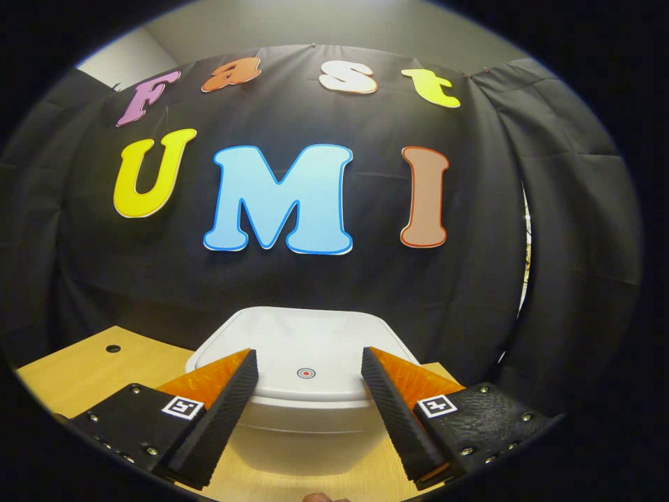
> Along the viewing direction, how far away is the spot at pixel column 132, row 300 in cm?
It's 43.5 cm away.
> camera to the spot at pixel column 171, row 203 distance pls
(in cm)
I'd say 42.9 cm.
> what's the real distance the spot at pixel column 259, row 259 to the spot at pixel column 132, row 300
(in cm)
Close to 45.8 cm.
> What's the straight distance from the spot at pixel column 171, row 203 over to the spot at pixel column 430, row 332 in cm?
About 81.4 cm apart.
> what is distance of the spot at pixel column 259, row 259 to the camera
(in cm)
Estimated at 46.3 cm.
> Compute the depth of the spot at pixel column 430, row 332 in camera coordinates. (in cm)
The camera is 57.5 cm from the spot at pixel column 430, row 332.
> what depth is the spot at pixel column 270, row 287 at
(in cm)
It's 47.9 cm away.
